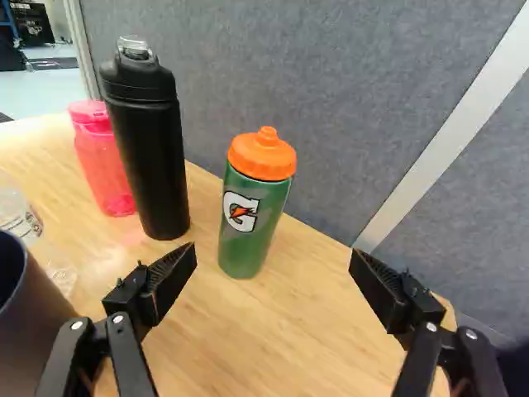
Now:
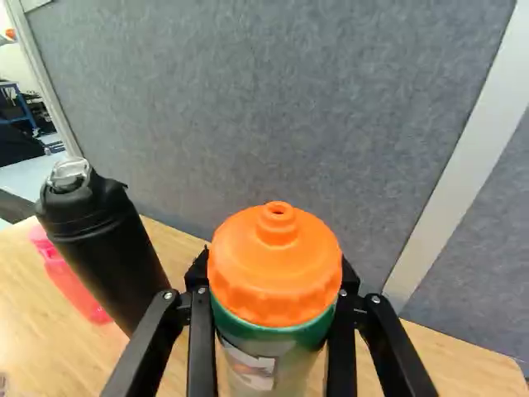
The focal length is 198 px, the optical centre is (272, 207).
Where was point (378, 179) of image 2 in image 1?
[383, 133]
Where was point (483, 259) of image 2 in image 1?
[446, 215]
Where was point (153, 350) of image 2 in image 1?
on the gripper
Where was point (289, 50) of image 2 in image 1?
out of view
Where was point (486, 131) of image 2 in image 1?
[477, 103]
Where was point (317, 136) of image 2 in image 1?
[343, 83]
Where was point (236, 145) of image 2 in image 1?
[265, 79]
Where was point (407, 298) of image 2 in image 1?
[377, 243]
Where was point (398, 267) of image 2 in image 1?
[378, 216]
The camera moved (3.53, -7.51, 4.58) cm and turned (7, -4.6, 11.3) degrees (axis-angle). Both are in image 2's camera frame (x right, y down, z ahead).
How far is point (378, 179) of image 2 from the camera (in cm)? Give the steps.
Match in image 1: (383, 133)
Lens distortion: small
Without the rotation = (383, 133) rotated by (-7, 4.6, -11.3) degrees = (385, 135)
Disparity in y = 135 - 179 = -44 px
Pixels from centre = 135 - 207 = -72 px
Depth = (focal length * move down - pixels from centre * move ahead) / disparity = (198 * (-7.51) - (-72) * 4.58) / (-44) = (-1486.98 - (-329.76)) / (-44) = -1157.22 / (-44) = 26.3 cm
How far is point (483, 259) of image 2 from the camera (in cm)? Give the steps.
Match in image 1: (446, 215)
Lens distortion: too large to triangulate
Depth by eye ≈ 24.8 cm
